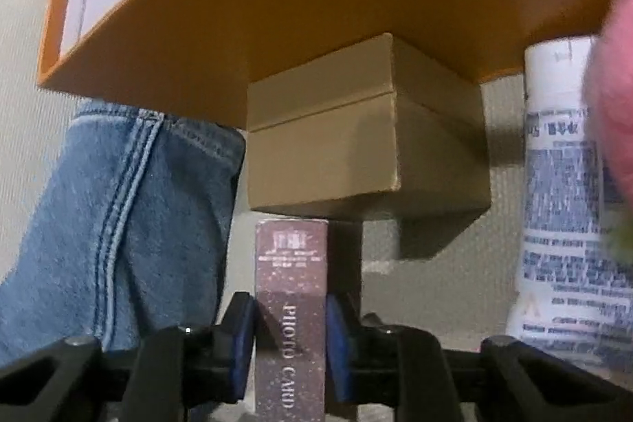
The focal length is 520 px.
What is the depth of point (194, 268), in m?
0.256
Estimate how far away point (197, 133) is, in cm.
25.8
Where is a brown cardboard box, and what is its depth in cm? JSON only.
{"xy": [371, 128], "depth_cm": 13.7}
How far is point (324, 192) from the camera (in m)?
0.146
